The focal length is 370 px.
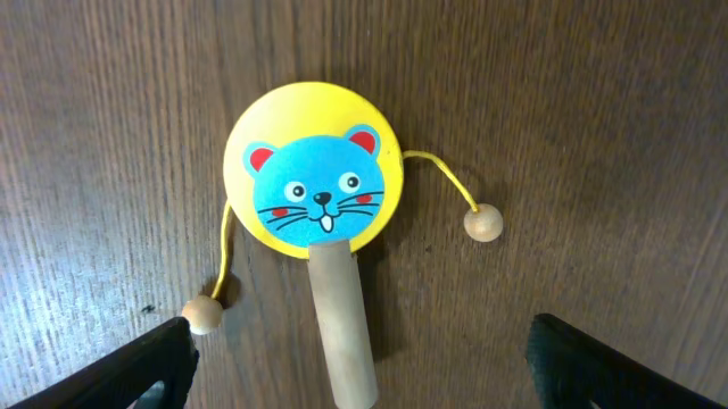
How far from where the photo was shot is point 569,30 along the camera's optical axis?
0.107 meters

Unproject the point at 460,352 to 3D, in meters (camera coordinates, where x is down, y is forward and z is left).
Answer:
(0.055, 0.138, -0.035)

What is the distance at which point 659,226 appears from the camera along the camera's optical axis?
0.427ft

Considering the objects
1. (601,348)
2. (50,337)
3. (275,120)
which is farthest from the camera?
(50,337)

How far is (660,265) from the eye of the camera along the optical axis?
135mm

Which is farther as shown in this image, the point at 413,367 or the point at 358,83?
the point at 413,367

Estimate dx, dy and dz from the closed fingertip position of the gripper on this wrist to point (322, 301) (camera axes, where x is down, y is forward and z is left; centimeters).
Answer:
(-0.5, 1.5, 1.2)

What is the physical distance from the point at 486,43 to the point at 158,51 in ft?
0.300

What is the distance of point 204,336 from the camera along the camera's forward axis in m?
0.127

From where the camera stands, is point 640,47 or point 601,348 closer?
point 601,348

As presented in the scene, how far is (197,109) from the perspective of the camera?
10.4cm

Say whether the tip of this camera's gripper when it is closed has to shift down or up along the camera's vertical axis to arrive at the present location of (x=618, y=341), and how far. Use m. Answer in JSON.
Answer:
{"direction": "down", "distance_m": 0.020}

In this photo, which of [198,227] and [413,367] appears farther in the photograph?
[413,367]

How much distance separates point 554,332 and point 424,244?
4.9cm

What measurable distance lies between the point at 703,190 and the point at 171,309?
0.614 feet

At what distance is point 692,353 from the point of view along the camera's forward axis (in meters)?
0.150

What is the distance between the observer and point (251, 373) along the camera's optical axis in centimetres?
13.2

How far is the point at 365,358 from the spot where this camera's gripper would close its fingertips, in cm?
2.7

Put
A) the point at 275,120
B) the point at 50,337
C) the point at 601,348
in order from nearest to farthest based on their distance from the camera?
the point at 601,348, the point at 275,120, the point at 50,337

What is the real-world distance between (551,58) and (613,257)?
0.246 feet

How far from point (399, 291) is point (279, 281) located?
41 mm

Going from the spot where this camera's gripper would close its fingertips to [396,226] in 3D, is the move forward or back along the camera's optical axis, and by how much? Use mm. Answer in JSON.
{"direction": "forward", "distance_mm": 25}

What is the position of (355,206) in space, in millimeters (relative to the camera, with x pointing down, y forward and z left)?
(0, 106, 3)

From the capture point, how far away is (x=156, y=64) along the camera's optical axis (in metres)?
0.100

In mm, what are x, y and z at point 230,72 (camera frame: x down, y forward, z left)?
(-37, 102, 38)

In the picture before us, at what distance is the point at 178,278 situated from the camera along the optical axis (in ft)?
0.391

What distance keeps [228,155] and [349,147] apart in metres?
0.033
